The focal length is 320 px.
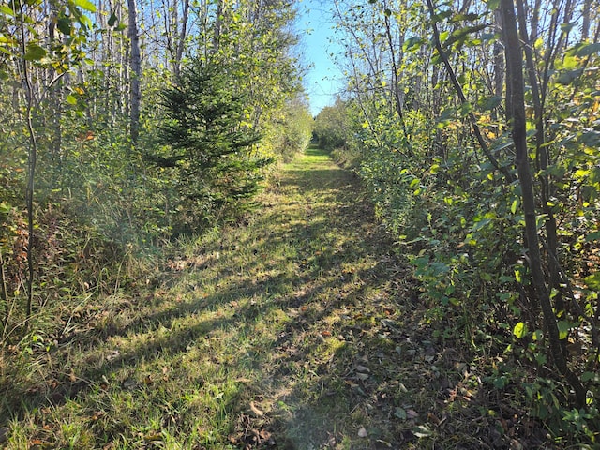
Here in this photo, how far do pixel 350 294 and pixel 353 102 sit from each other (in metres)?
7.32

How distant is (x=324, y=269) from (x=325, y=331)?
4.52ft

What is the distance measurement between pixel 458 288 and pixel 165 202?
4.01 meters

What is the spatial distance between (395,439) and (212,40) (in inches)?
311

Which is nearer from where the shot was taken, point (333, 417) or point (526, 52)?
point (526, 52)

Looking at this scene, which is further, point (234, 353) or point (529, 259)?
point (234, 353)

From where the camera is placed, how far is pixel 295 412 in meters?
2.29

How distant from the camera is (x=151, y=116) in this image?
20.6 ft

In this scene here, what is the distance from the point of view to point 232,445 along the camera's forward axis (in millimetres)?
2033

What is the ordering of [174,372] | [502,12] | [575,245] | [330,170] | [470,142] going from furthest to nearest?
[330,170], [470,142], [174,372], [575,245], [502,12]

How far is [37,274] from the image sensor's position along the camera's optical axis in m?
2.98

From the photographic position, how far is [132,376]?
8.33 ft

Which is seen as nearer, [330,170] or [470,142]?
[470,142]

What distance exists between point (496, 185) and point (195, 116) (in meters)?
4.62

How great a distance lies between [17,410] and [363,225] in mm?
5392

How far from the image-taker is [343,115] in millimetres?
19891

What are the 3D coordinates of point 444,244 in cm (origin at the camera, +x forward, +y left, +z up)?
(261, -118, -16)

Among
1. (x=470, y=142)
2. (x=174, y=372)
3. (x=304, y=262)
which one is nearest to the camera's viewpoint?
(x=174, y=372)

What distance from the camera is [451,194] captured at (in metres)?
3.20

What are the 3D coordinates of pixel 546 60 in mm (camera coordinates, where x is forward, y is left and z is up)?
(1706, -1315, 879)

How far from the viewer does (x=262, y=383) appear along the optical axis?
2537mm

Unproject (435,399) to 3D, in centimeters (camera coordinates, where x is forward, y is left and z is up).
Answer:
(234, -99, -128)

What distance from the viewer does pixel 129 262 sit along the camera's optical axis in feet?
12.3
